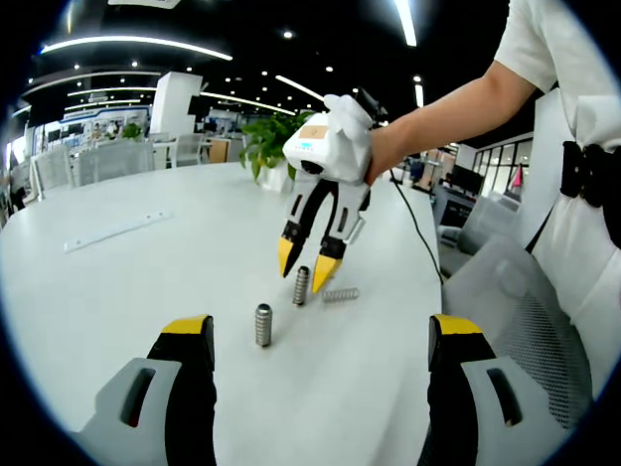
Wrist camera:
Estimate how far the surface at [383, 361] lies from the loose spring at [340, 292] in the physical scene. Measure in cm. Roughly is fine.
Straight line: 12 centimeters.

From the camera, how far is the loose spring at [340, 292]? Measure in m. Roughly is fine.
The loose spring at [340, 292] sits about 0.30 meters away.

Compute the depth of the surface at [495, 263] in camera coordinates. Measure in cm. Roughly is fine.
It's 25 centimeters away.

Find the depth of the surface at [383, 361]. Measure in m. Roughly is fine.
Somewhere near 0.20 meters.

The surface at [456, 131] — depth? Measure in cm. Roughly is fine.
21 centimeters.

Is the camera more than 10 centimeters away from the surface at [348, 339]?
Yes.

